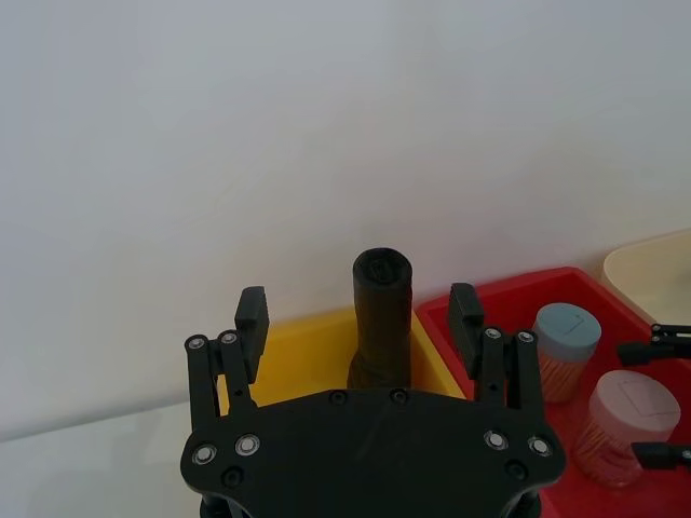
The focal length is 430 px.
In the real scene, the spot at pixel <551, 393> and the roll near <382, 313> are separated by 19.3 centimeters, point to point.
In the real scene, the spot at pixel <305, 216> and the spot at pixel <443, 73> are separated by 14.6 centimeters, point to point.
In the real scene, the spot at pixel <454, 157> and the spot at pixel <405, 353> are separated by 16.2 centimeters, point to point.
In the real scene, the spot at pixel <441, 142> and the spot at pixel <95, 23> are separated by 24.0 centimeters, point to point.
